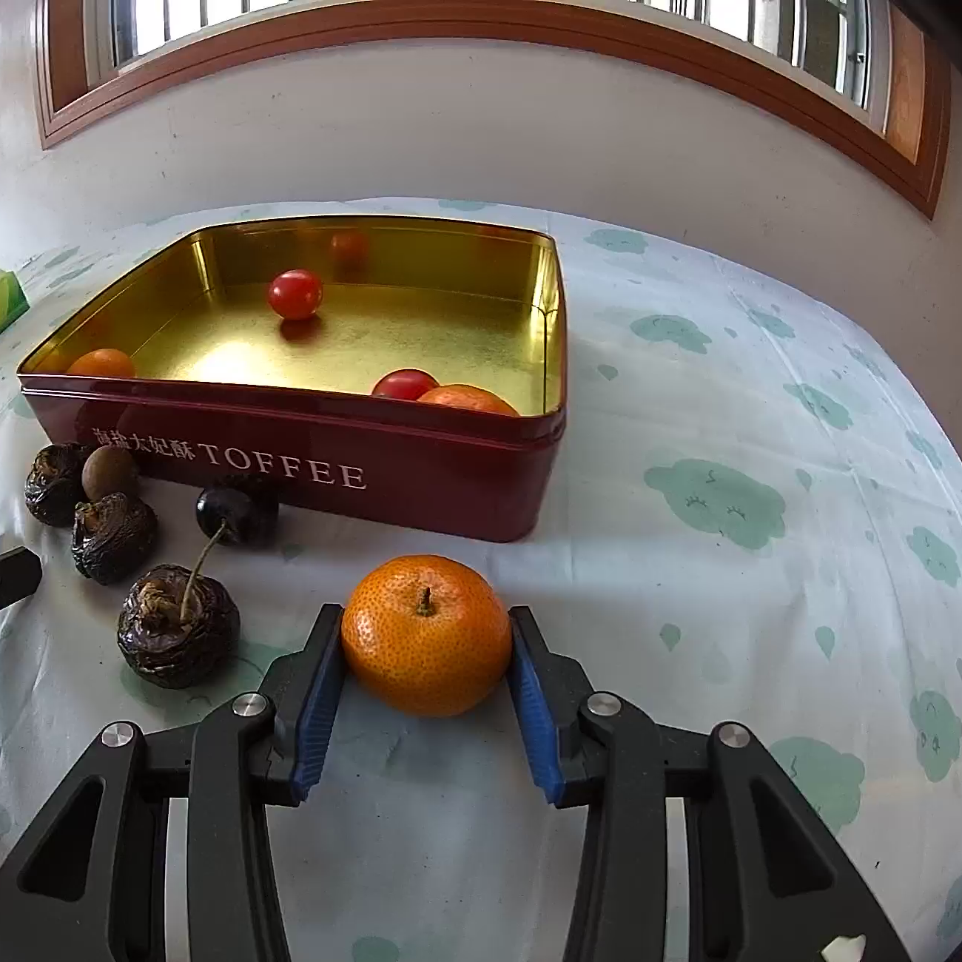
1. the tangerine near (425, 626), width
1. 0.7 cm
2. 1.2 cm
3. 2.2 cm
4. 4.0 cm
4
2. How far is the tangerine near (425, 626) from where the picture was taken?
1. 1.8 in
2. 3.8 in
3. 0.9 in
2
